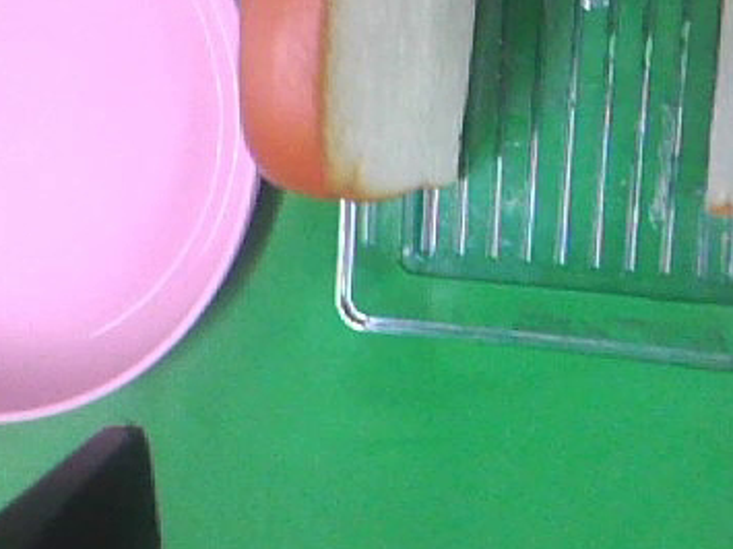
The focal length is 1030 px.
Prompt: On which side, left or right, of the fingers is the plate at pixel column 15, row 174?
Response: The answer is left.

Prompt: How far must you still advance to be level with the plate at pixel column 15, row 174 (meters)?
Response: Something like 0.248 m.

